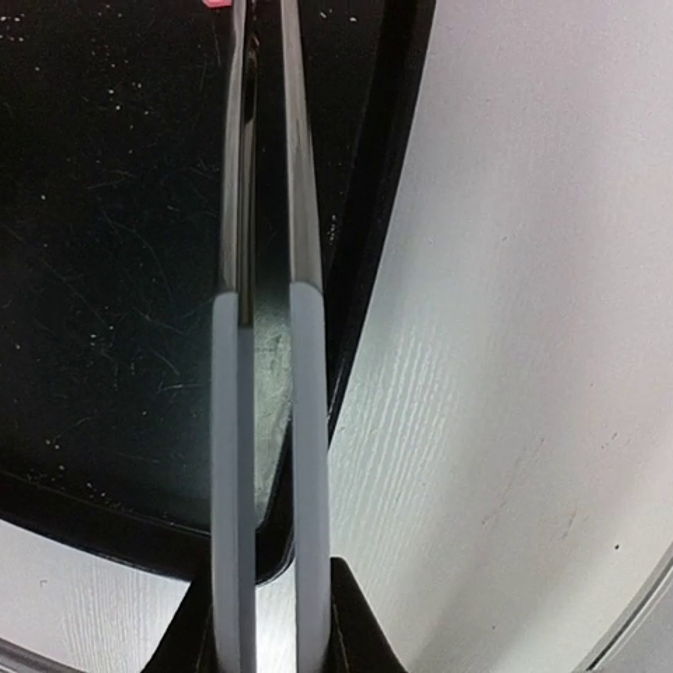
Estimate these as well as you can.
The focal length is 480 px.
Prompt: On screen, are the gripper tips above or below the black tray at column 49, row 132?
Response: Below

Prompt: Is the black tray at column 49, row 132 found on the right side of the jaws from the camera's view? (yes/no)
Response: No

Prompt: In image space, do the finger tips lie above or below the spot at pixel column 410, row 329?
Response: Below

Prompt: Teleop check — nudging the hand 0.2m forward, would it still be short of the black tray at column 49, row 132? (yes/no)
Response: No

